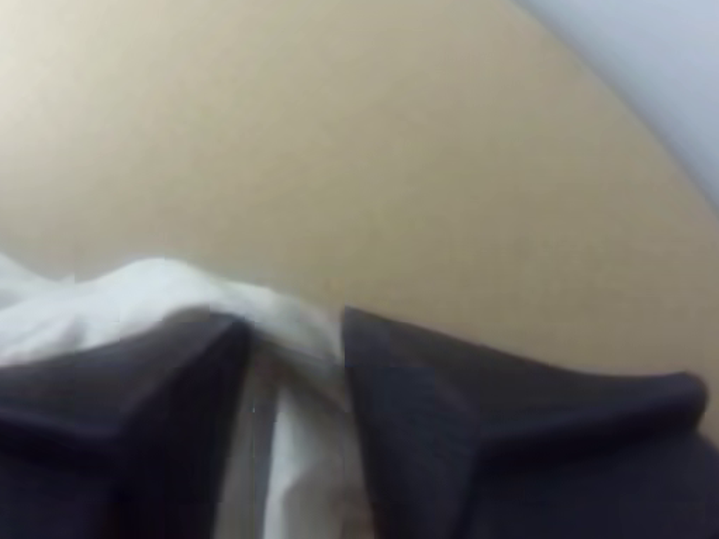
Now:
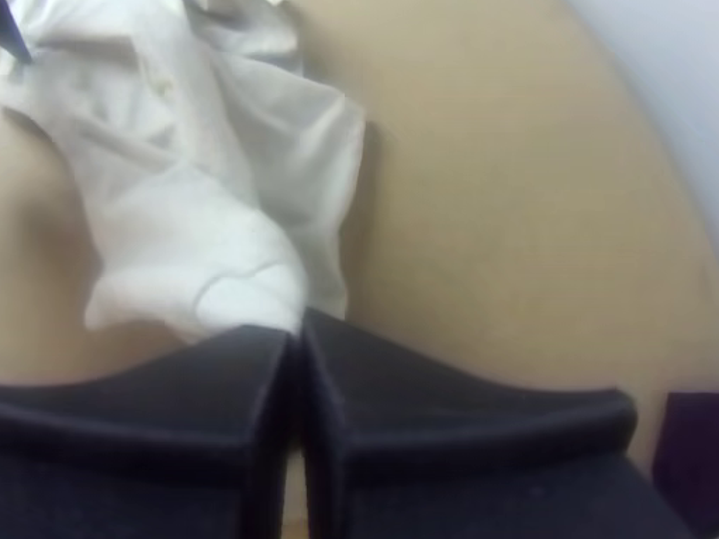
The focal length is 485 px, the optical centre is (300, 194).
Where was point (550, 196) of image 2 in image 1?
[593, 362]
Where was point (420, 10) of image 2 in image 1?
[374, 117]
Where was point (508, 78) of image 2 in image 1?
[517, 194]
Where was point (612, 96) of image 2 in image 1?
[655, 172]
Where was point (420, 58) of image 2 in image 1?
[381, 199]
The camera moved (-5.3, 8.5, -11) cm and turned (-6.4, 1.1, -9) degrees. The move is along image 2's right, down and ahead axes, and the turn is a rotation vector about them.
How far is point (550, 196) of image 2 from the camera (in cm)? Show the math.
In image 1: (593, 362)
Lens distortion: too large to triangulate
Depth ≈ 33.1 cm
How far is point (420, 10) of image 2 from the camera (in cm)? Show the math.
In image 1: (374, 117)
Lens distortion: too large to triangulate
Depth ≈ 36.6 cm
